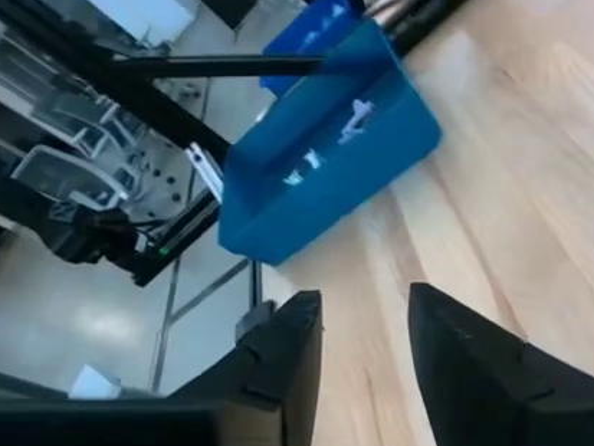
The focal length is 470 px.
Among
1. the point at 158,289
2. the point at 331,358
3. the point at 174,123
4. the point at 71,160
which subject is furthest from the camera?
the point at 71,160

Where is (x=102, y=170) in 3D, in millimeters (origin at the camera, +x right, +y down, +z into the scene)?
(-1428, -387, 3506)

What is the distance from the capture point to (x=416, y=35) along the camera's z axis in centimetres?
53.9

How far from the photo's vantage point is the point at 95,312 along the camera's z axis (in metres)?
3.327

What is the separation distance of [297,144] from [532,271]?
36.8 cm

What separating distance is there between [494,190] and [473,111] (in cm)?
9.8

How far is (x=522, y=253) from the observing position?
30.8 cm

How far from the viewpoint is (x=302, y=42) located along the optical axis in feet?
7.916

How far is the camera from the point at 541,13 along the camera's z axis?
1.368ft

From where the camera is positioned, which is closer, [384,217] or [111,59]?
[384,217]

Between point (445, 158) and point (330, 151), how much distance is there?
0.170m

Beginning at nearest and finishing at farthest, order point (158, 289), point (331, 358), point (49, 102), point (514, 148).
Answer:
point (514, 148) → point (331, 358) → point (158, 289) → point (49, 102)

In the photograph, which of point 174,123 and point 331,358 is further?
point 174,123

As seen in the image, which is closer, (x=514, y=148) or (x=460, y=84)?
(x=514, y=148)

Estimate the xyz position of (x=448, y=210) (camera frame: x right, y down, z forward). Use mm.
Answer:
(124, -10, 378)

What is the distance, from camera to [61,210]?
2.310 ft

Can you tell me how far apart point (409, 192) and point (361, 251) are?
0.229 feet

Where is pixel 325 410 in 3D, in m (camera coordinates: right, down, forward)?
(0.023, 0.147, 0.365)

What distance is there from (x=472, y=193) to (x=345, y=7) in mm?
2097

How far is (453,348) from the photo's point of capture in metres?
0.077

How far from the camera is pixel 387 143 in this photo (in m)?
0.420

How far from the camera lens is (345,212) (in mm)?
471

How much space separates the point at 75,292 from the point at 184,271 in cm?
152.5
